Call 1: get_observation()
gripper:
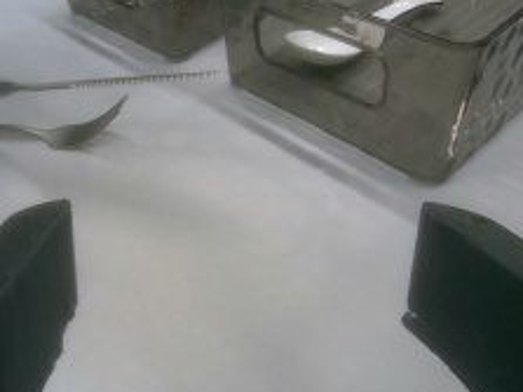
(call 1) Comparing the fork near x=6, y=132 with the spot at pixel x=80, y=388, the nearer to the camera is the spot at pixel x=80, y=388.
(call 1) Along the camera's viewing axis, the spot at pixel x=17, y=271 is 2.7 inches out.
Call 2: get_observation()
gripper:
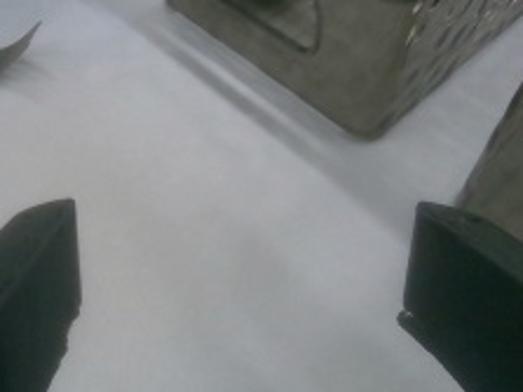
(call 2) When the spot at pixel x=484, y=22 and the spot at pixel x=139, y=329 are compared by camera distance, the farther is the spot at pixel x=484, y=22.
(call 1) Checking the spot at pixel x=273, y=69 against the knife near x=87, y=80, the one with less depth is the spot at pixel x=273, y=69.
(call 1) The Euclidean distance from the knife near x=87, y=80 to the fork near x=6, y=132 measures 2.7 inches.
